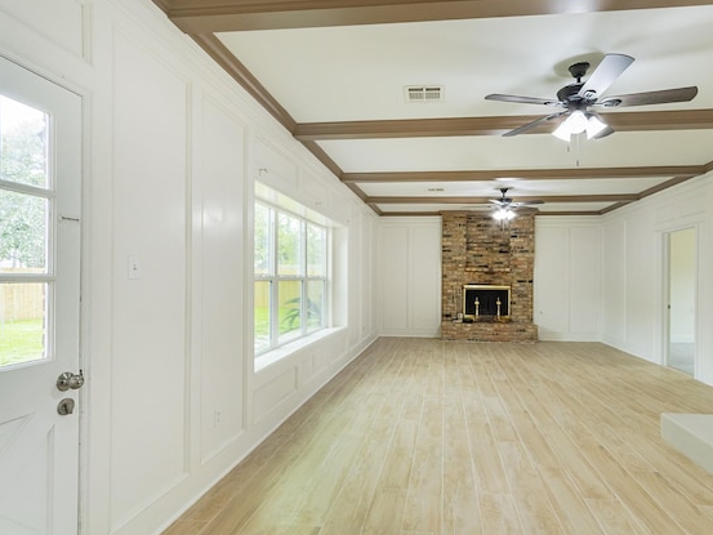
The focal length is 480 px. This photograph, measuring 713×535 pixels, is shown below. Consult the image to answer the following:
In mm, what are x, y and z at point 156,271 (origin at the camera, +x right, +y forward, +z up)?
(-1022, 2416, -20)

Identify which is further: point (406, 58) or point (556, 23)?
point (406, 58)

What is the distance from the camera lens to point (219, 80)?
10.1ft

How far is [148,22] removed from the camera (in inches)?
90.7

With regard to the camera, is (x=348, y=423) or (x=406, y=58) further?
(x=348, y=423)

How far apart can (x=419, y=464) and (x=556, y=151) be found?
3869 mm

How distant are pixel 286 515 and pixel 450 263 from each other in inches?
332

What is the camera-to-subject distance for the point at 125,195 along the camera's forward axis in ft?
7.07

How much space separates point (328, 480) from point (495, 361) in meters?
5.20

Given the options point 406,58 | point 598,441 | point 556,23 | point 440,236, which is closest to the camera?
point 556,23

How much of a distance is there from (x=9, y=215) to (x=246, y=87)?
219 cm

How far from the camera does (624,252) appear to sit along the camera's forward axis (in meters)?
9.30

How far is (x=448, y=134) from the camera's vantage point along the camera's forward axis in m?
4.42

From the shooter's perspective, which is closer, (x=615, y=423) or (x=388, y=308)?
(x=615, y=423)

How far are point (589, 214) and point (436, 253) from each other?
3327mm

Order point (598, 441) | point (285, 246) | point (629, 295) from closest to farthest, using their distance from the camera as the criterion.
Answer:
point (598, 441) < point (285, 246) < point (629, 295)

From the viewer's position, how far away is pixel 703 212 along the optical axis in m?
6.45

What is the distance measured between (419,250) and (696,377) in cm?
559

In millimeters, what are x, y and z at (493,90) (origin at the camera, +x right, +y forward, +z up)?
(1029, 3630, 1333)

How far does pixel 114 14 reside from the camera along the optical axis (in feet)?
6.77

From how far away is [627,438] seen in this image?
4138 mm

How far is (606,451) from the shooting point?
3.81m

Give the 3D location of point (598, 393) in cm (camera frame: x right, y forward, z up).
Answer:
(287, 576, -150)
